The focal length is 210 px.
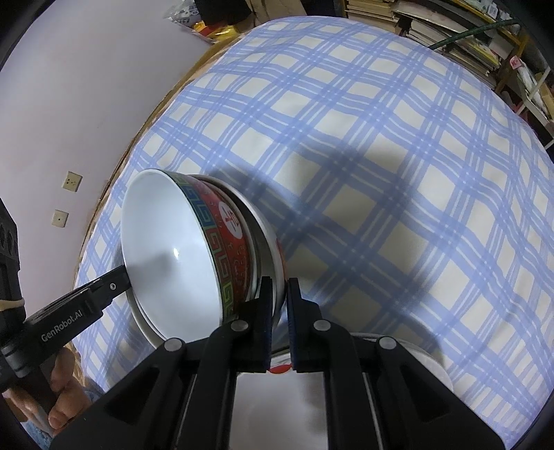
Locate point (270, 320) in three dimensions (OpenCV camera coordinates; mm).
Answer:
(-3, 39, 86)

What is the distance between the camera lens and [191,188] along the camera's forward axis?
9.5cm

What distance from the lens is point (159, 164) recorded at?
0.22 meters

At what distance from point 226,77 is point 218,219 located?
0.22 metres

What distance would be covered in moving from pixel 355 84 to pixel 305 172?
0.11 m

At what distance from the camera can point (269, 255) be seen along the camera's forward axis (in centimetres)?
12.4

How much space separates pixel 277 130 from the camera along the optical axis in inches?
6.74

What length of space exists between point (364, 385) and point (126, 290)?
6.75 inches

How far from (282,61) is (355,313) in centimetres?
26.2

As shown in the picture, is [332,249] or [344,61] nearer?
[332,249]

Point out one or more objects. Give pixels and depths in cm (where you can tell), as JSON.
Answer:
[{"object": "top bowl", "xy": [173, 256], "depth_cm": 14.5}, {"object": "plate", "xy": [429, 367]}, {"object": "wall", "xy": [69, 104]}]

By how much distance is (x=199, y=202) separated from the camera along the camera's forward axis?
9.2 centimetres

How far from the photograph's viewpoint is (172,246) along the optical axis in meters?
0.14

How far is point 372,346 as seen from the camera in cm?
6.7

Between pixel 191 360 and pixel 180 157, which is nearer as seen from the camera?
pixel 191 360

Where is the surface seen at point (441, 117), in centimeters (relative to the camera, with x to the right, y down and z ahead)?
(15.6, -10.6, 13.5)

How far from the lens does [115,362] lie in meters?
0.19

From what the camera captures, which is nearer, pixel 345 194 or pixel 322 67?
pixel 345 194
